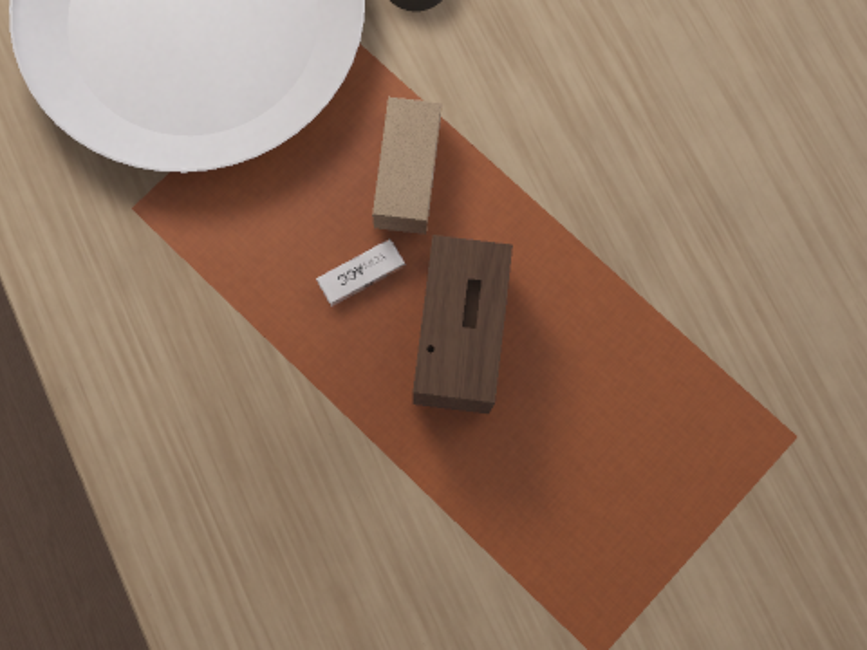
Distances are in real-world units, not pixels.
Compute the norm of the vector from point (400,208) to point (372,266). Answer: about 0.047 m
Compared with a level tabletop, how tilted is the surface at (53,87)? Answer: about 32 degrees
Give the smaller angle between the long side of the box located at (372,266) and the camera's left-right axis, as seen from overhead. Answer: about 29 degrees
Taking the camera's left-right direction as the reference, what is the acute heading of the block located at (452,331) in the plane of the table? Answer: about 83 degrees
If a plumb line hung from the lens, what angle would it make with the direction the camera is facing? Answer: about 12 degrees
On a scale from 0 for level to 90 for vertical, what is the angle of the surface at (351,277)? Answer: about 0 degrees
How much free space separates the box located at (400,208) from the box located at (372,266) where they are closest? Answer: about 0.009 m
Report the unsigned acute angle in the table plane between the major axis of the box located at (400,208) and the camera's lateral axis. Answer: about 83 degrees
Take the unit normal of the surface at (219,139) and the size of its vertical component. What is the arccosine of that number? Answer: about 23 degrees
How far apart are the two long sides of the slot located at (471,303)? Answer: about 0.009 m
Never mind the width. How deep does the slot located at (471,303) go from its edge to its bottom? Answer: about 0.008 m
